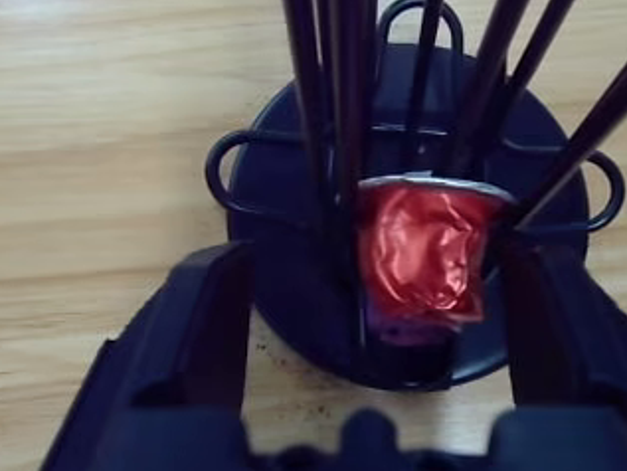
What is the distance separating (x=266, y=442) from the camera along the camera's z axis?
6.64 inches

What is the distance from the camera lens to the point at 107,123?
201 millimetres

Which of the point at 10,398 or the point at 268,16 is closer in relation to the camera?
the point at 10,398

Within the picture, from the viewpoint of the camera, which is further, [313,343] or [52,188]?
[52,188]

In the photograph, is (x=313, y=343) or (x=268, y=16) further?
(x=268, y=16)

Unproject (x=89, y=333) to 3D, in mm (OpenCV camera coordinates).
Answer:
(-67, 30, 181)

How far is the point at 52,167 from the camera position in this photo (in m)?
0.198

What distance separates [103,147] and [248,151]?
4.9cm

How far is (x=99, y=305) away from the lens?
0.183 meters

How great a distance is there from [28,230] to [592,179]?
18.0 centimetres

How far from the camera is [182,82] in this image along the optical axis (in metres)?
0.204

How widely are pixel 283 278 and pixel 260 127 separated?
49 millimetres

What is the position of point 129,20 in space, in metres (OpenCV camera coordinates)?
(-0.062, -0.073, 0.212)

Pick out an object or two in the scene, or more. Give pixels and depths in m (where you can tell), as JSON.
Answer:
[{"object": "red capsule", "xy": [418, 256], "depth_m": 0.108}, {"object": "black wire capsule holder", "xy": [293, 198]}]

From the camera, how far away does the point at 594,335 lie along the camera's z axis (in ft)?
0.273

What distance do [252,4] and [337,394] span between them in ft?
0.444

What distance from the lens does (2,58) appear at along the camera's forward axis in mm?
210

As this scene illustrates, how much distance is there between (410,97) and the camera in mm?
179
